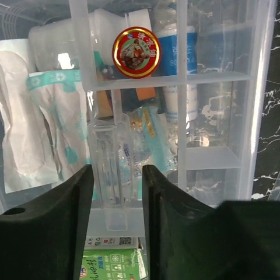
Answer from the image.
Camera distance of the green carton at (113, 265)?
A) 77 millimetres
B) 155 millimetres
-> B
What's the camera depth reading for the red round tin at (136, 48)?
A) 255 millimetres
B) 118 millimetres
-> B
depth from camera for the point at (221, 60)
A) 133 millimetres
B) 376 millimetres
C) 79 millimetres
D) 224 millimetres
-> D
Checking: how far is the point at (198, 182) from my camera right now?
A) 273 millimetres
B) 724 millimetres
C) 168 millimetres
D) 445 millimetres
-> A
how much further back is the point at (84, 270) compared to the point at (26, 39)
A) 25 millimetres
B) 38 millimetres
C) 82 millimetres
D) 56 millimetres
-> B
